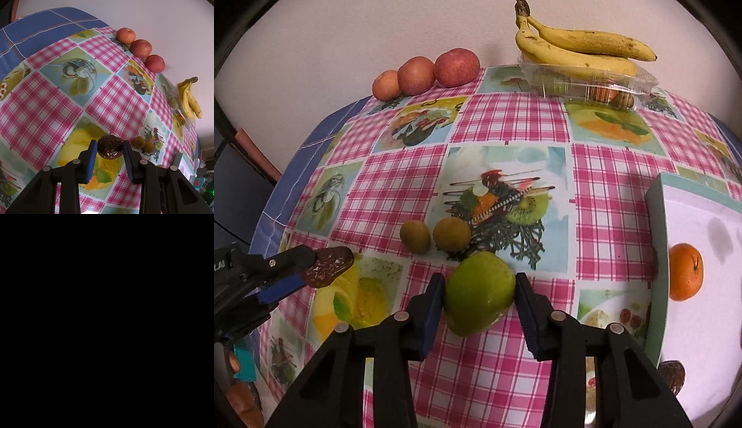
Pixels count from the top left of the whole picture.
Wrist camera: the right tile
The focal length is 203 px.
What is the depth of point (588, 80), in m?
0.161
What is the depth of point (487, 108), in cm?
22.1
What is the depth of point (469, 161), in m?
0.185
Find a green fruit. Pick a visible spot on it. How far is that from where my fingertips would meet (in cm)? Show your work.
Where the fingertips would meet: at (479, 282), depth ≈ 12.9 cm
Green fruit: at (480, 293), depth ≈ 9.3 cm
Ahead = object depth − fingertip depth = 9.3 − 12.9 = -3.6 cm
Right of the fingertips ≈ 0.0 cm
Down from the fingertips ≈ -0.4 cm
Total distance = √(ahead² + right² + down²) = √((-3.6)² + 0.0² + (-0.4)²) = 3.6 cm
